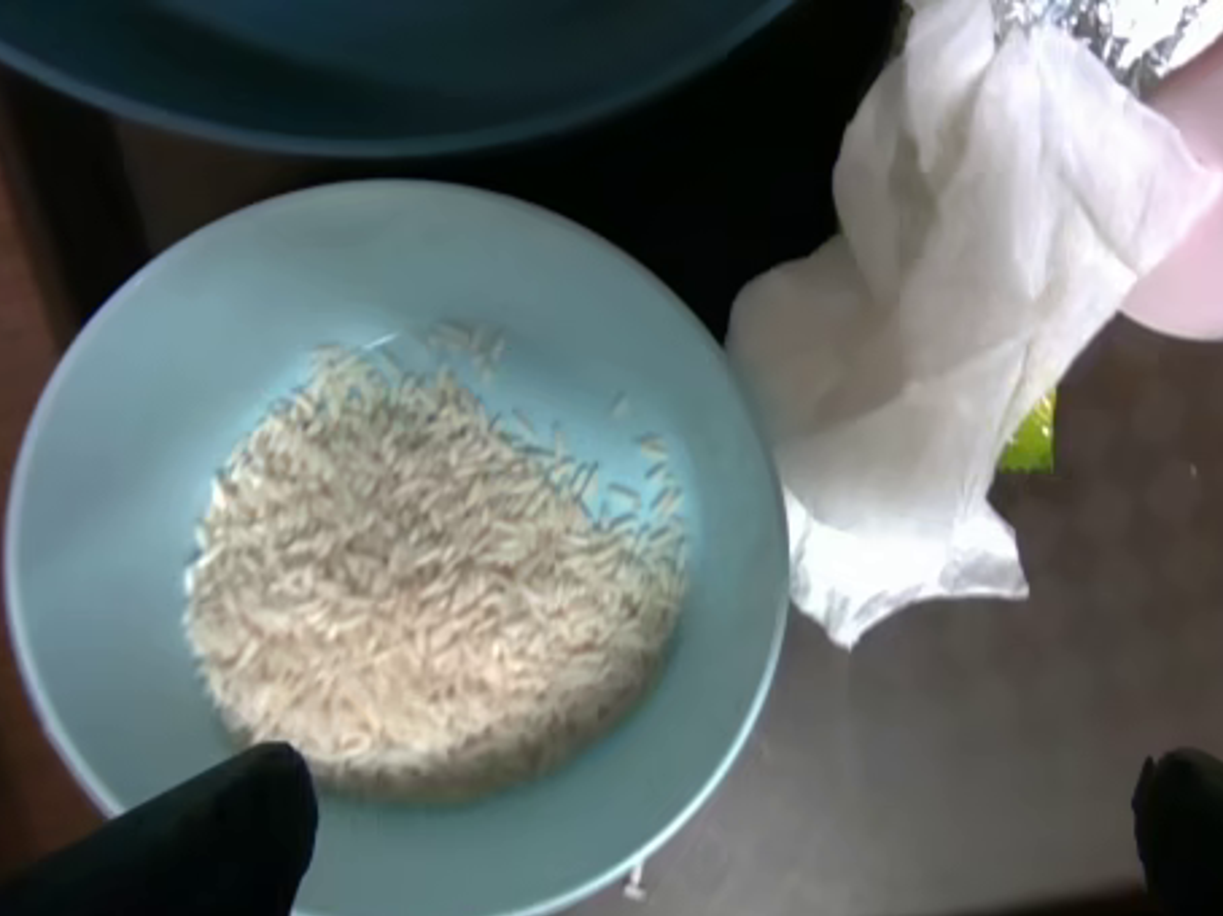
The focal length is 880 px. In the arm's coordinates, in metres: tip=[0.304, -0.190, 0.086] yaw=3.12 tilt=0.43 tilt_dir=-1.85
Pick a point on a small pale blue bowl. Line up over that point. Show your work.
Small pale blue bowl: pixel (365, 259)
Spot straight below the gripper: (685, 646)
Gap right in the picture ≈ -0.053 m
Gap up in the picture ≈ 0.068 m
Picture right, in the arm's axes = (cos(yaw), sin(yaw)) = (cos(3.12), sin(3.12)) = (-1.000, 0.022)
Picture up, in the arm's axes = (-sin(yaw), cos(yaw)) = (-0.022, -1.000)
Move = gap right × picture right + gap up × picture up = -0.053 × (-1.000, 0.022) + 0.068 × (-0.022, -1.000) = (0.052, -0.069) m
Goal = tip + move = (0.304, -0.190) + (0.052, -0.069) = (0.356, -0.259) m
Distance to move = √(0.052² + (-0.069)²) = 0.086 m
Already lined up (within 0.02 m)? 0.086 ≥ 0.02, so no
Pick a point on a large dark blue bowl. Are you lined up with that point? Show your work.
Large dark blue bowl: pixel (286, 76)
Spot straight below the gripper: (685, 646)
Gap right in the picture ≈ -0.076 m
Gap up in the picture ≈ 0.108 m
Picture right, in the arm's axes = (cos(yaw), sin(yaw)) = (cos(3.12), sin(3.12)) = (-1.000, 0.022)
Picture up, in the arm's axes = (-sin(yaw), cos(yaw)) = (-0.022, -1.000)
Move = gap right × picture right + gap up × picture up = -0.076 × (-1.000, 0.022) + 0.108 × (-0.022, -1.000) = (0.074, -0.110) m
Goal = tip + move = (0.304, -0.190) + (0.074, -0.110) = (0.378, -0.300) m
Distance to move = √(0.074² + (-0.110)²) = 0.133 m
Lined up (within 0.02 m)? 0.133 ≥ 0.02, so no
